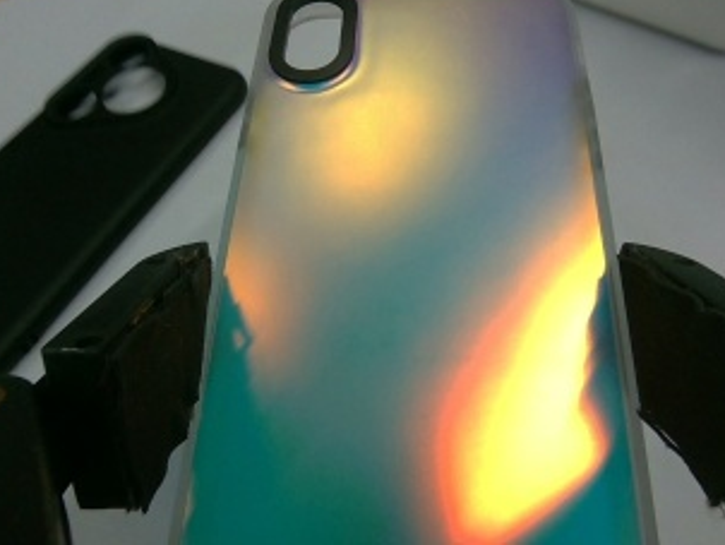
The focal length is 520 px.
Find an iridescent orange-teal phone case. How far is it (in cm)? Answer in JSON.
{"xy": [406, 267], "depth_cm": 8.4}
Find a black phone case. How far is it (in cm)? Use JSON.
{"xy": [34, 231], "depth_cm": 19.6}
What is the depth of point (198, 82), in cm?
23.3
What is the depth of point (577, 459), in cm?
7.3
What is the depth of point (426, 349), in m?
0.079
